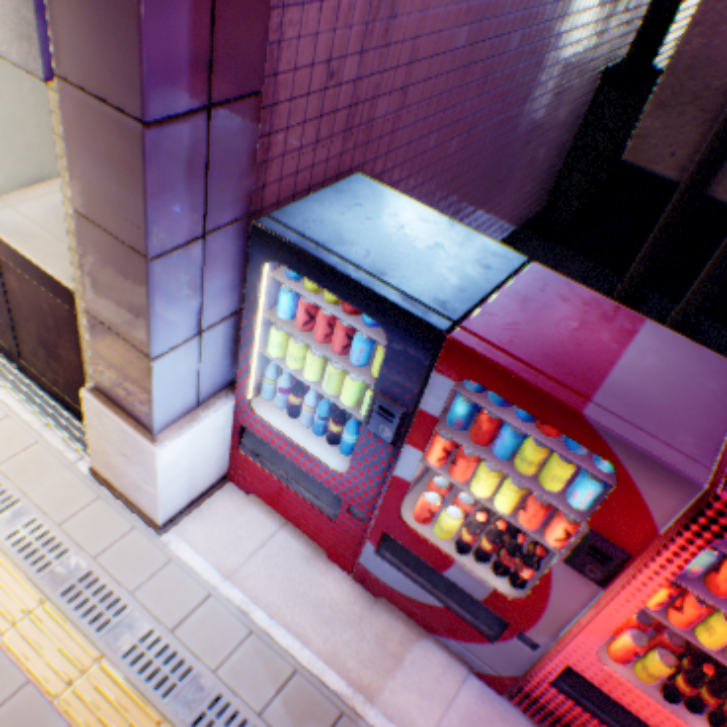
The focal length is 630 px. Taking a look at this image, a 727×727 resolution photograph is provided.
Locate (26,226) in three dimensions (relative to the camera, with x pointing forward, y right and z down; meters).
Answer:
(6.16, -3.38, -1.36)

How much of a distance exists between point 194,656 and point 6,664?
1.00 m

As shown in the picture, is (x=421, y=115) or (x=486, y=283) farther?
(x=421, y=115)

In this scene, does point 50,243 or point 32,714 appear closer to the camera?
point 32,714

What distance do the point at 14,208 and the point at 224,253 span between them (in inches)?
175

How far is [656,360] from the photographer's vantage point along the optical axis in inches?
114

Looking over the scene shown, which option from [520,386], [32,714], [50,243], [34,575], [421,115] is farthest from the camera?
[50,243]

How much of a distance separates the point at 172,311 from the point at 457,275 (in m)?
1.38

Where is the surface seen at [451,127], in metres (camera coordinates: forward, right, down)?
(4.93, 0.64, -1.76)

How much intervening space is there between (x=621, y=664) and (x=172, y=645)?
2.39 meters

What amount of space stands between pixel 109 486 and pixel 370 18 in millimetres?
3207

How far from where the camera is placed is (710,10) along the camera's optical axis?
5403mm

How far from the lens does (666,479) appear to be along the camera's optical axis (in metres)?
2.43

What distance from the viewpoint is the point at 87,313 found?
3.26m

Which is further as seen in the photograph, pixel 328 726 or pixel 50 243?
pixel 50 243

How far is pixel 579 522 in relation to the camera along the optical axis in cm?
300

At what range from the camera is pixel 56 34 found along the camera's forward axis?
7.86ft

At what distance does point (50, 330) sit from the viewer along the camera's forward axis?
4.07 meters

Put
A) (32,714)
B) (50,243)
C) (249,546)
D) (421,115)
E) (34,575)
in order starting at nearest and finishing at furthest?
1. (32,714)
2. (34,575)
3. (249,546)
4. (421,115)
5. (50,243)

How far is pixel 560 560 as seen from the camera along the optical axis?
9.58 ft

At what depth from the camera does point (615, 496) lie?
2.60 m

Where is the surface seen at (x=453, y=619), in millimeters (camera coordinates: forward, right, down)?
(3593, 503, 1476)

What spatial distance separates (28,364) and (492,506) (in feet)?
11.5
